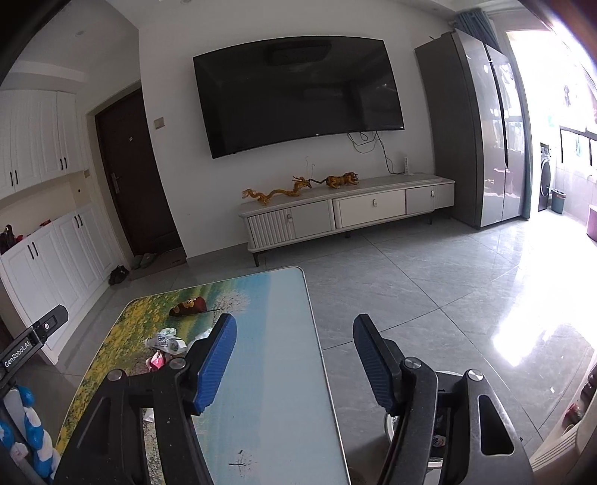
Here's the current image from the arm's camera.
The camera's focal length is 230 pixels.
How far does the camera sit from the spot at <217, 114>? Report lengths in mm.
roughly 1343 mm
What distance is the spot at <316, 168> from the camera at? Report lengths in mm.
roughly 1700 mm
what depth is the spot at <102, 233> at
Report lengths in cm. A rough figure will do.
roughly 192 cm
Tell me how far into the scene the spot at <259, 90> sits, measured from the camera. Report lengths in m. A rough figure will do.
roughly 1.32 m
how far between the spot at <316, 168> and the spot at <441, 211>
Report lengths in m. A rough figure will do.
roughly 1.31 m
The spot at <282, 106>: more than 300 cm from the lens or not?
no
